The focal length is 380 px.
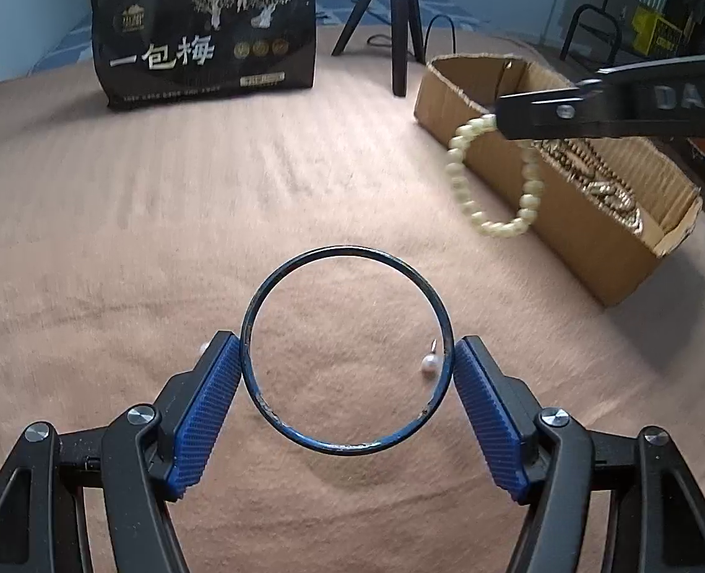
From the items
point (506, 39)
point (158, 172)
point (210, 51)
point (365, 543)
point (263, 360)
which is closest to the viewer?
point (365, 543)

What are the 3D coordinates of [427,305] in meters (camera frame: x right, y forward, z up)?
(0.045, 0.226, -0.012)

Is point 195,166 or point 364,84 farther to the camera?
point 364,84

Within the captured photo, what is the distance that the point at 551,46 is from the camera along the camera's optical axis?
1711 mm

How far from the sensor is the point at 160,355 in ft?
0.622

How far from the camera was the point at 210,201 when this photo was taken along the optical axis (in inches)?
10.10

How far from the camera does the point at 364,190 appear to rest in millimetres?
278

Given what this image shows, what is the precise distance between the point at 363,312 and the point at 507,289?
99 mm

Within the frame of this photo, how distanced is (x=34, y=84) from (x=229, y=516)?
584 millimetres

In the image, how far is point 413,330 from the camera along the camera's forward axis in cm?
21.6

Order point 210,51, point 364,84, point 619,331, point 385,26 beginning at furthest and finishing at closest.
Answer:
point 385,26 → point 364,84 → point 210,51 → point 619,331

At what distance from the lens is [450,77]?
326mm

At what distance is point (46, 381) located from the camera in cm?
16.6

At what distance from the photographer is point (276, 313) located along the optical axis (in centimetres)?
21.3

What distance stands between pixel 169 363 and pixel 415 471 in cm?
13.9

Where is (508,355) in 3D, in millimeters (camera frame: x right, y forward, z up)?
(92, 212, -43)

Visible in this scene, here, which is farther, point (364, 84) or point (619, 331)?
point (364, 84)

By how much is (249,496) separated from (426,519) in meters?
0.085

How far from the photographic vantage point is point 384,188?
0.283m

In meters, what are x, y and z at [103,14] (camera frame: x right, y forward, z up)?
(-0.250, 0.245, 0.261)

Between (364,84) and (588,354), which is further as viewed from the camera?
(364,84)

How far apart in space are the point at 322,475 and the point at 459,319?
0.389 ft

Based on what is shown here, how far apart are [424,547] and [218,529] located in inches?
3.81
